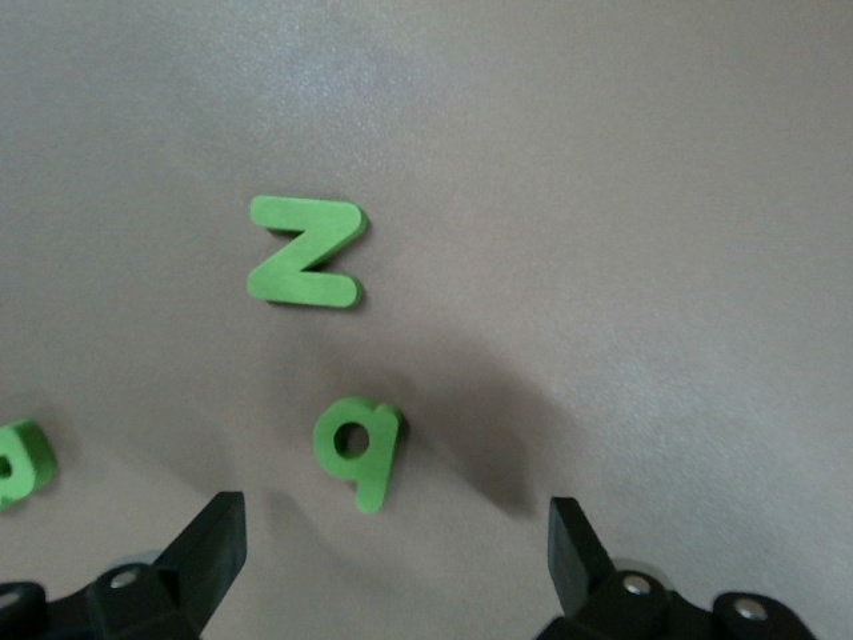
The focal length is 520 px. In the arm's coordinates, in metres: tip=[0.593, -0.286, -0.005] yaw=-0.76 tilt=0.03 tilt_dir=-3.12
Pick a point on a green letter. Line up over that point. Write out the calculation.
Green letter: pixel (327, 226)
Spot straight below the gripper: (398, 521)
Offset right in the picture ≈ -0.017 m
Offset up in the picture ≈ 0.092 m
Picture right, in the arm's axes = (cos(yaw), sin(yaw)) = (cos(-0.76), sin(-0.76)) = (0.725, -0.689)
Picture up, in the arm's axes = (-sin(yaw), cos(yaw)) = (0.689, 0.725)
Move = offset right × picture right + offset up × picture up = -0.017 × (0.725, -0.689) + 0.092 × (0.689, 0.725) = (0.051, 0.078) m
New position = tip + move = (0.593, -0.286) + (0.051, 0.078) = (0.644, -0.208) m
Length of the move = √(0.051² + 0.078²) = 0.093 m
Lined up to begin with (within 0.02 m)? 0.093 ≥ 0.02, so no
